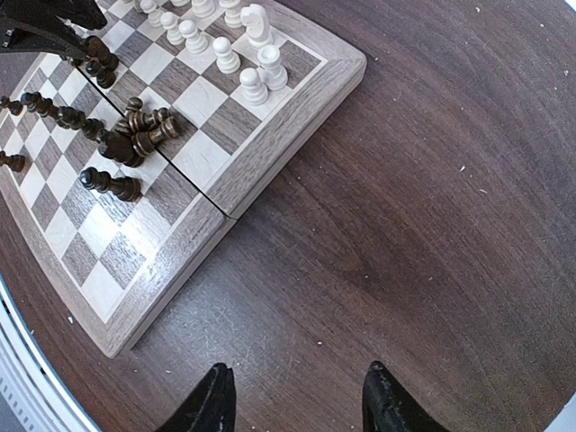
Aligning the TCP with the dark pawn at pixel 124,188 requires a shift to the left.
Centering the tool tip on the board at pixel 117,258 calls for a sideways translation of 122 millimetres to the left.
